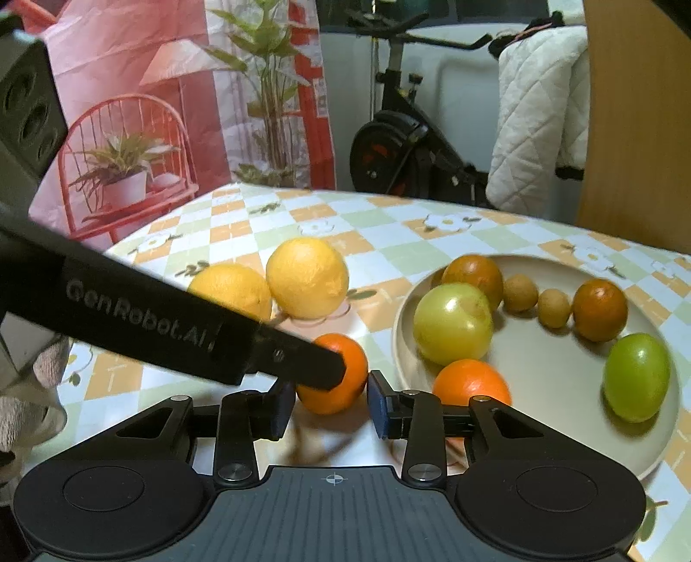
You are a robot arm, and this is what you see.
Q: Work out how far the point at (x=503, y=218) is from the camera's viewpoint. Roughly is fine.
A: ~37 centimeters
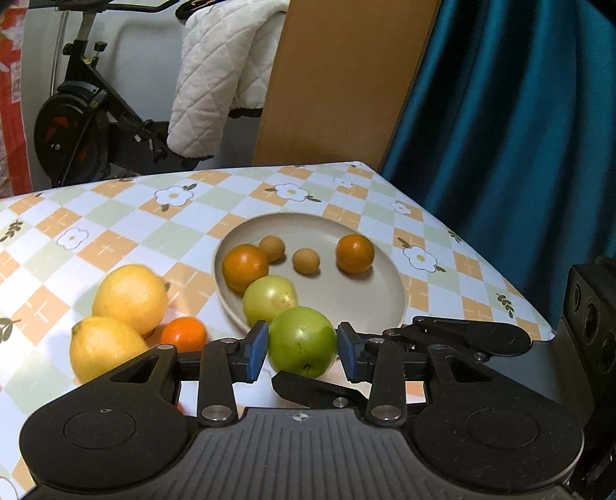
Q: Work out how far the point at (x=134, y=297) is from the camera's viewpoint. Roughly is fine.
A: ~18 centimeters
